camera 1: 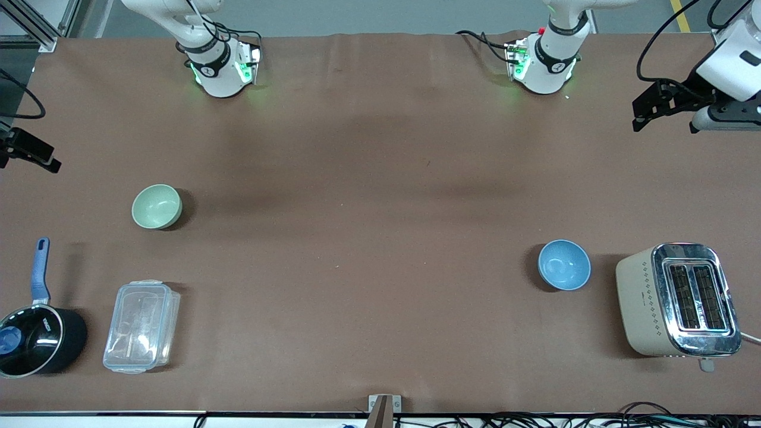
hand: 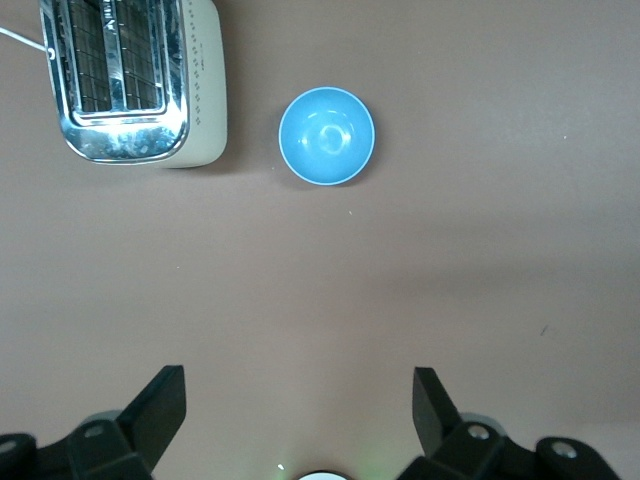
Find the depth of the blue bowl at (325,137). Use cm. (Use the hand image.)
57.7 cm

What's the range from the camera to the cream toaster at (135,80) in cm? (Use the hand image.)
43.6 cm

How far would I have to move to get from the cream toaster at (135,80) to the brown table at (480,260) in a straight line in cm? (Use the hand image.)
53.9 cm

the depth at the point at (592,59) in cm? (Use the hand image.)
56.2 cm

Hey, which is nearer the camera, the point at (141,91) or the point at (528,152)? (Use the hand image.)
The point at (141,91)

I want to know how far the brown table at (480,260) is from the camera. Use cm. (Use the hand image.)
61.4 cm

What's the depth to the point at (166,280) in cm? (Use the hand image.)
63.8 cm

